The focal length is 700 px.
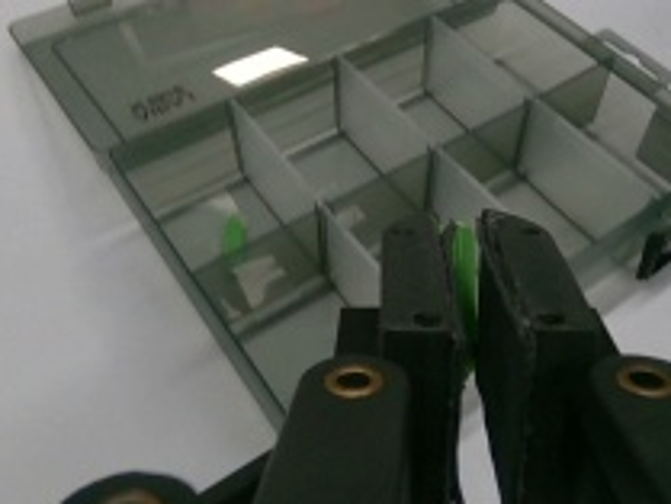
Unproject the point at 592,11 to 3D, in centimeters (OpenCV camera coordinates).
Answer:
(14.1, -13.2, 36.8)

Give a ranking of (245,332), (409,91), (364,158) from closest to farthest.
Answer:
(245,332) < (364,158) < (409,91)

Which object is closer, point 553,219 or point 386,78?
point 553,219

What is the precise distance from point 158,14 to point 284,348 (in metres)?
0.202

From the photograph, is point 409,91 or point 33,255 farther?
point 409,91

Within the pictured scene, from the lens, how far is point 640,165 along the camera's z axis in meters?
0.288

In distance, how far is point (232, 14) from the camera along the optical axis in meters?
0.359

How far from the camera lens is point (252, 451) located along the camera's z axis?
0.226m

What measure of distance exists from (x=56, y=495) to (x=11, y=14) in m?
0.262

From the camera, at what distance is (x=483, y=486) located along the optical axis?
0.714 ft

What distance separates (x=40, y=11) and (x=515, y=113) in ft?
0.796

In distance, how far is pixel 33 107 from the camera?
1.075 ft

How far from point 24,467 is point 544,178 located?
0.215 meters

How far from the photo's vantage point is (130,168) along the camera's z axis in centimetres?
26.2

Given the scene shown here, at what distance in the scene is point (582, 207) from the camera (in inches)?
10.66

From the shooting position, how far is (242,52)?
339 millimetres

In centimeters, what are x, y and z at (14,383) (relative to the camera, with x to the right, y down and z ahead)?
(-10.7, 4.4, 24.3)

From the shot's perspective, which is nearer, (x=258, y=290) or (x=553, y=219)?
(x=258, y=290)

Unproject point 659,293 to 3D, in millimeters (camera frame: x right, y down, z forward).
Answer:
(124, 16, 257)

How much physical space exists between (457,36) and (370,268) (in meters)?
0.125

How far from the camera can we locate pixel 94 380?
0.797ft

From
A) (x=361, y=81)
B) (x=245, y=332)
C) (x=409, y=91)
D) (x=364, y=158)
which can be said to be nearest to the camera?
(x=245, y=332)

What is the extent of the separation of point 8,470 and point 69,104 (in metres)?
0.151
